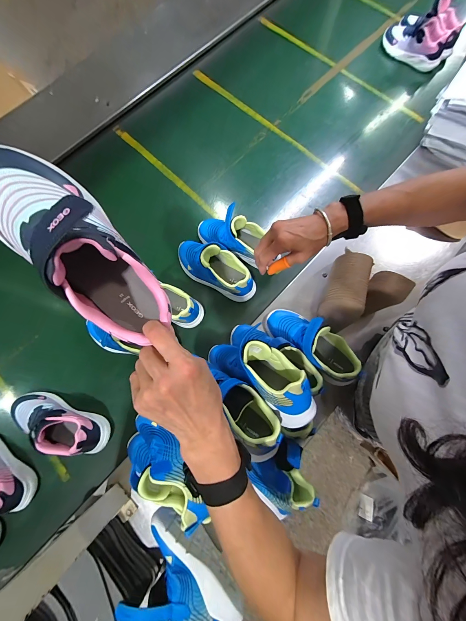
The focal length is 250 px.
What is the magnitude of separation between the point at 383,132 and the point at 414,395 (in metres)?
0.919

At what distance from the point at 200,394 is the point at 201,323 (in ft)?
1.334

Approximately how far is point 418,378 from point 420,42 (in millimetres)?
1159

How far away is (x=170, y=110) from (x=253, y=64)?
350 mm

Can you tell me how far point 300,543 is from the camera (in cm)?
102.5

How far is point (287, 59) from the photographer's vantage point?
2.840 feet

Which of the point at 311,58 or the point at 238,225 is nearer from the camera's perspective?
the point at 238,225

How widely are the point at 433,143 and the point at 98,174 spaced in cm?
99.2

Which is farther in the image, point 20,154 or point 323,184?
point 323,184

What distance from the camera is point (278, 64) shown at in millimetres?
860

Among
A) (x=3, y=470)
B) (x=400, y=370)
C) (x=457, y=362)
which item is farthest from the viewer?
(x=3, y=470)

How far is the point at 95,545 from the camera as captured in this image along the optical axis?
42.8 centimetres

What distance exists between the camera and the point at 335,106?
2.713ft

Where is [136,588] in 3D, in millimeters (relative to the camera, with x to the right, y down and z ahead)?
(-169, 487, 433)

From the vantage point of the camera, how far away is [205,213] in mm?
707

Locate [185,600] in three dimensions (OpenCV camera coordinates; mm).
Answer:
(-76, 470, 401)

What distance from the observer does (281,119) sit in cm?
79.0

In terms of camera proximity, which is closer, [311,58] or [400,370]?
[400,370]

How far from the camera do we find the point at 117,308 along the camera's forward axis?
0.278 metres

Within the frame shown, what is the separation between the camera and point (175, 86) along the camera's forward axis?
2.630 ft

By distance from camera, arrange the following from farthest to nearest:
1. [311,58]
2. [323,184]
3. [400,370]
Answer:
[311,58] > [323,184] > [400,370]

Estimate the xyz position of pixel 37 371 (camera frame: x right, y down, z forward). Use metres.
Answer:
(-0.479, 0.149, 0.606)

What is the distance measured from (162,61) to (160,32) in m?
0.075
